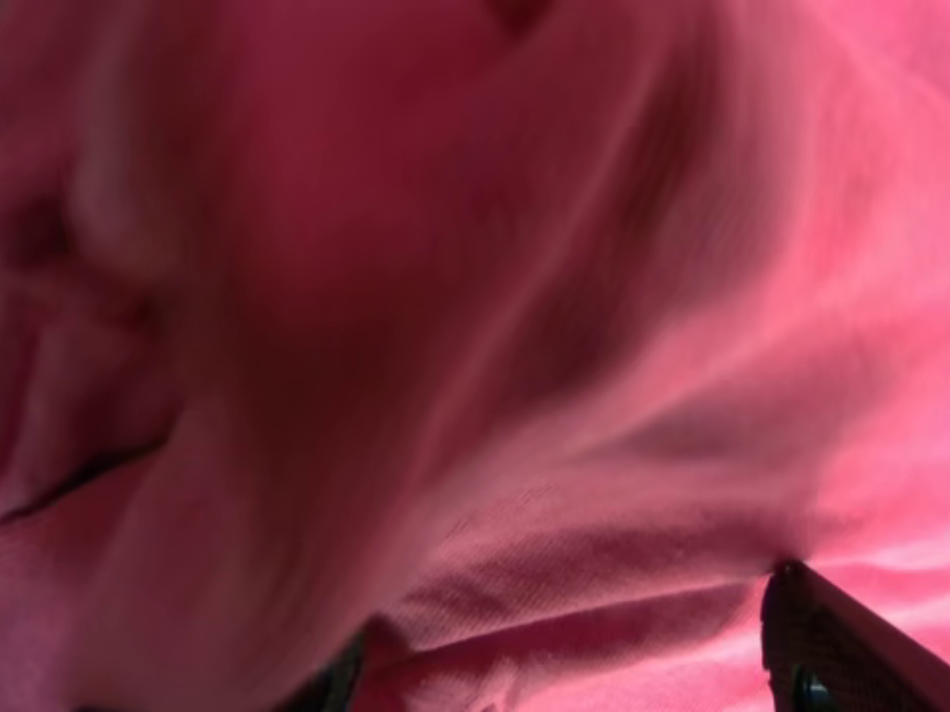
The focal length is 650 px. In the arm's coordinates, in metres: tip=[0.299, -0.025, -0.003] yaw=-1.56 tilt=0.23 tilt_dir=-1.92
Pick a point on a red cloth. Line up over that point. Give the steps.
Red cloth: pixel (592, 305)
Where the gripper would land: (559, 584)
Error right in the image ≈ 0.004 m
Error up in the image ≈ 0.043 m
Image right, in the arm's axes = (cos(yaw), sin(yaw)) = (cos(-1.56), sin(-1.56)) = (0.011, -1.000)
Image up, in the arm's axes = (-sin(yaw), cos(yaw)) = (1.000, 0.011)
Move = error right × image right + error up × image up = 0.004 × (0.011, -1.000) + 0.043 × (1.000, 0.011) = (0.043, -0.004) m
Target = tip + move = (0.299, -0.025) + (0.043, -0.004) = (0.342, -0.029) m
Distance to move = √(0.043² + (-0.004)²) = 0.043 m
Already lined up (within 0.02 m)? 0.043 ≥ 0.02, so no
